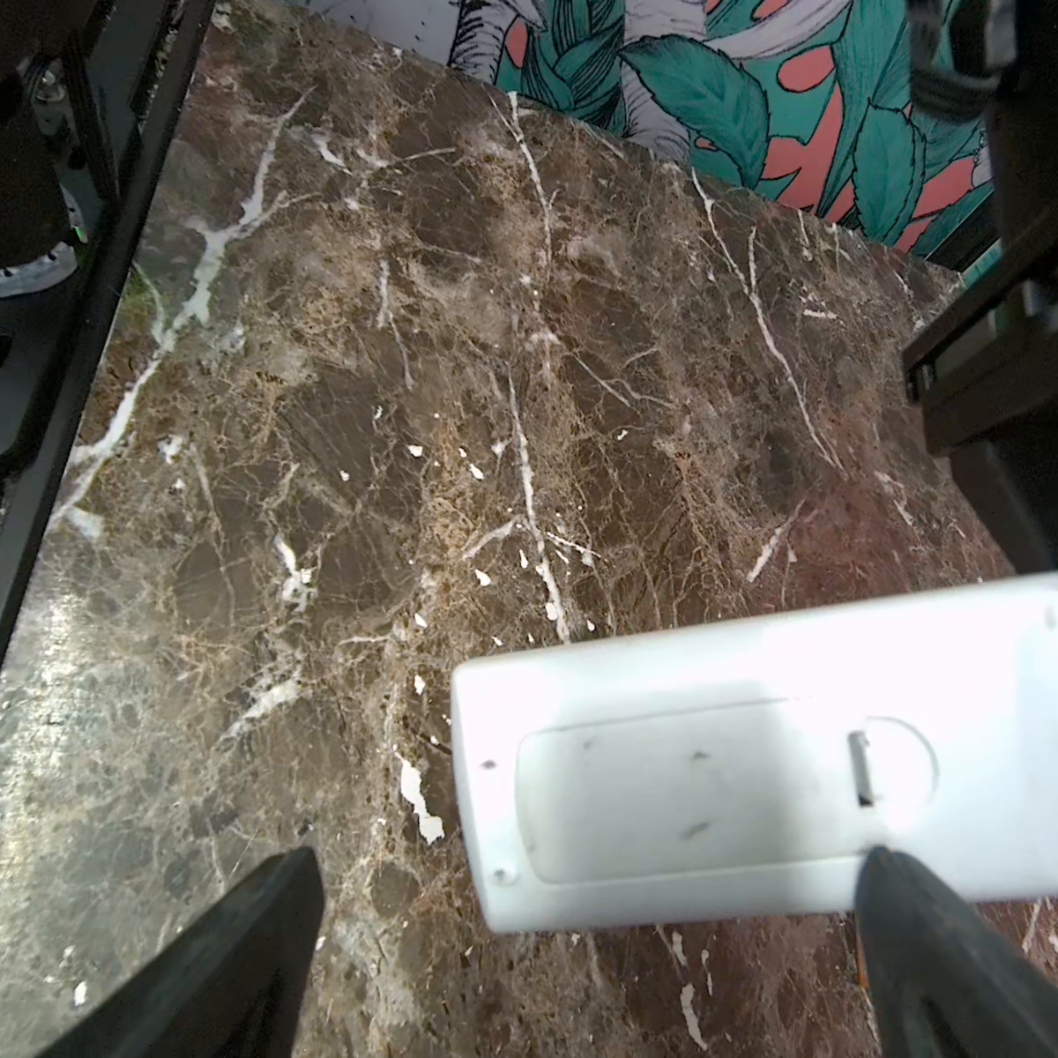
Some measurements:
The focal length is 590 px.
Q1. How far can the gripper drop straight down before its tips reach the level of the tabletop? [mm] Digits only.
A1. 153

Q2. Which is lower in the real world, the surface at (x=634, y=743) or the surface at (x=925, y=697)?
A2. surface at (x=634, y=743)

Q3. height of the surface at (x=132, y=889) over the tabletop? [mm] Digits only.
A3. 0

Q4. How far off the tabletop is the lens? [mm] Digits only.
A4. 253

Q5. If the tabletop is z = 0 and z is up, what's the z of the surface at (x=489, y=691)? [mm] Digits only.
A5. 145

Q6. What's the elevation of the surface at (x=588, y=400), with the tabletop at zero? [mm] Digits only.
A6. 0

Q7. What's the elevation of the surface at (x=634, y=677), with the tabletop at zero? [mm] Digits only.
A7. 161

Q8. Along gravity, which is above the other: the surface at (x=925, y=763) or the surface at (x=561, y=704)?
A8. surface at (x=925, y=763)

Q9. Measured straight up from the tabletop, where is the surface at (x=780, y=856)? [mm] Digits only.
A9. 164

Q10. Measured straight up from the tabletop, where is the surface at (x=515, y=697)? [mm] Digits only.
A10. 148

